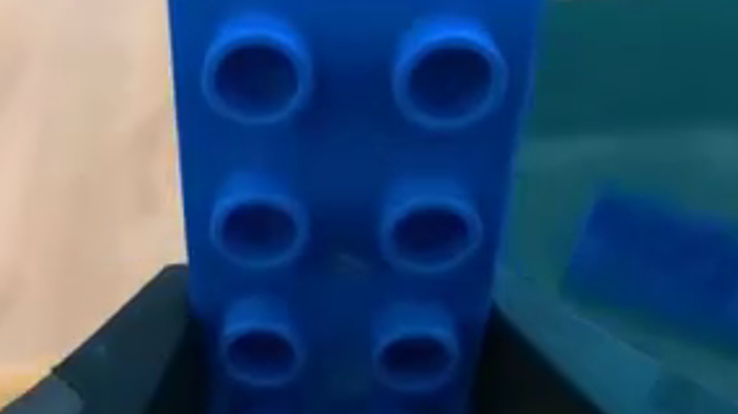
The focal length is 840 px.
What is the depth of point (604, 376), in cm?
7.3
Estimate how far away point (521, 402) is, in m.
0.080
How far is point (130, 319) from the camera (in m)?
0.088
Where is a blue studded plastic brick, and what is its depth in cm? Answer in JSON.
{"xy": [353, 11], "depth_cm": 7.2}
